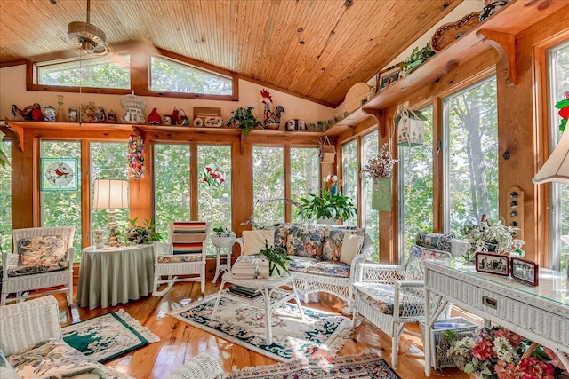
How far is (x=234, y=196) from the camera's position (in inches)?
184

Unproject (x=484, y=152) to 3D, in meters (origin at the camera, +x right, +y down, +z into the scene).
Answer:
(1.55, -0.29, 2.19)

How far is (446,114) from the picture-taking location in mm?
2564

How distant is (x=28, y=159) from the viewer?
13.5 feet

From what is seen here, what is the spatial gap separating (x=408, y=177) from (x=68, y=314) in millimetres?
3950

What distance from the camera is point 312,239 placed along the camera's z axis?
12.2 feet

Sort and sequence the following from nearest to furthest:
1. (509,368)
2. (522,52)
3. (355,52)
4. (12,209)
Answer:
1. (509,368)
2. (522,52)
3. (355,52)
4. (12,209)

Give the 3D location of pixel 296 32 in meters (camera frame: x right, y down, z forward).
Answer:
(0.13, -1.69, 3.05)

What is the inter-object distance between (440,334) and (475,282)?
0.70 m

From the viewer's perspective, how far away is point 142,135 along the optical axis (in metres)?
4.41

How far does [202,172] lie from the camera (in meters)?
4.65

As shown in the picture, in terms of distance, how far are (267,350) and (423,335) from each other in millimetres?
1215

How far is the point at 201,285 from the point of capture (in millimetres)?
3959

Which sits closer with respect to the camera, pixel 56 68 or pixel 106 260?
pixel 106 260

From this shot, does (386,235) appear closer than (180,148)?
Yes

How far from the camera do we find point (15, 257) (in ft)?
10.7

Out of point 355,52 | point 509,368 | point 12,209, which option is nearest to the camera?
point 509,368

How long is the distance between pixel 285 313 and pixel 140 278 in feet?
6.26

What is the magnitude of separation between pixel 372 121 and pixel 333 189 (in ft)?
4.00

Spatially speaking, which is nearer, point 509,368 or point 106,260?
point 509,368

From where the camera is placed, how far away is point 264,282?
256cm

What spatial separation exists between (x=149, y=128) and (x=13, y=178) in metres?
2.00

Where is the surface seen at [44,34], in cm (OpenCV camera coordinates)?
(-304, -197, 359)
